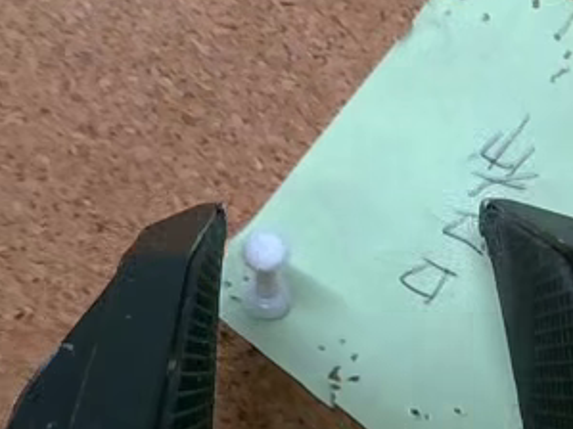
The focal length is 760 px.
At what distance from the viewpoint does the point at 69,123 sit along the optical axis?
0.428 feet

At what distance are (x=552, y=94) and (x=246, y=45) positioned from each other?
0.192ft

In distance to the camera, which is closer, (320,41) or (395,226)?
(395,226)

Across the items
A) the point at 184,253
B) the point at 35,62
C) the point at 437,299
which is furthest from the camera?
the point at 35,62

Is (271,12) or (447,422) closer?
(447,422)

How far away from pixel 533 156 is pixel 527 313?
27mm

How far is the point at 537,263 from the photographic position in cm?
9.5

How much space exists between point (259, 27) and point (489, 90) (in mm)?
50

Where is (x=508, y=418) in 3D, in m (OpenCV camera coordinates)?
(0.030, 0.028, 0.105)

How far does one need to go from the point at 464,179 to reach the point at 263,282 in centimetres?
3.5

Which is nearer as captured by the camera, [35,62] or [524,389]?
[524,389]

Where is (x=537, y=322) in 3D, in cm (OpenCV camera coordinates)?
(3.1, 1.4, 9.5)

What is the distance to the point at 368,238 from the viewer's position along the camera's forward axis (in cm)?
11.8

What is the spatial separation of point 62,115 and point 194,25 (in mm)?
32

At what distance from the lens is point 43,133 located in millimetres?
129

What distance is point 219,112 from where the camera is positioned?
0.134 metres

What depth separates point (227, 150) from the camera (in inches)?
5.10

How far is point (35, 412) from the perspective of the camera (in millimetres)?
68

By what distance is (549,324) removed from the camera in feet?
0.299

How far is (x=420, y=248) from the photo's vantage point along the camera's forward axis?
11.6 cm

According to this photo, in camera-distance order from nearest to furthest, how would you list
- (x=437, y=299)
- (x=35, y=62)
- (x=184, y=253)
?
1. (x=184, y=253)
2. (x=437, y=299)
3. (x=35, y=62)

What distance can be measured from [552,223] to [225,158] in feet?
0.180

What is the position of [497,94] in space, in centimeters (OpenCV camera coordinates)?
(3.3, -1.9, 11.7)
